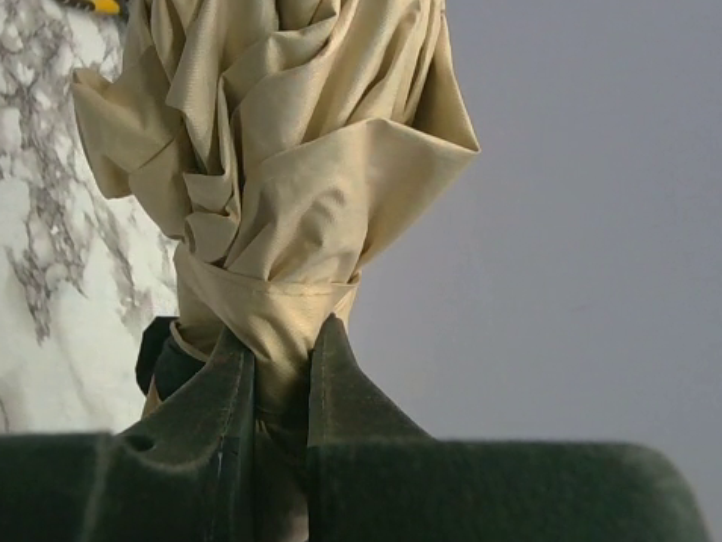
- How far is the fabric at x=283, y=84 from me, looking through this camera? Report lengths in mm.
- It's 99 mm away.
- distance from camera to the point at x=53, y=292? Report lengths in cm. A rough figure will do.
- Looks like 43 cm.
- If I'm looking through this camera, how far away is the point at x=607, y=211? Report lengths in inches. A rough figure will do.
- Maybe 23 in.
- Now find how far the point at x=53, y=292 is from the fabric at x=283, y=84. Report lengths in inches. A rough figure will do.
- Around 16 in, point to point.
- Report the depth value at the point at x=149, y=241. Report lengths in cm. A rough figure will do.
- Looks like 54 cm.
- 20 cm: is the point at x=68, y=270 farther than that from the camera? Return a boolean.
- true
